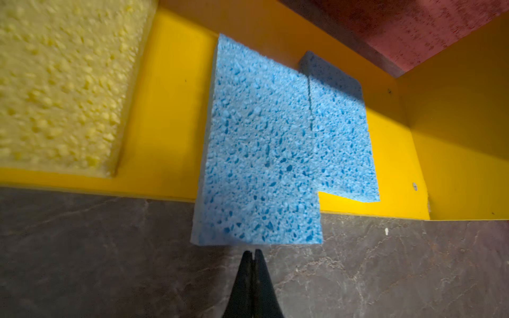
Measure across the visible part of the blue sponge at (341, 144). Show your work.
Actual size ≈ 12.0 cm
Endpoints: (331, 64), (348, 197)
Apparent size = √((348 − 331)² + (197 − 64)²) = 134 px
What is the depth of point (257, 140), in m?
0.109
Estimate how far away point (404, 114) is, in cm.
25.8
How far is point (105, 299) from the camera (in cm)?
8.1
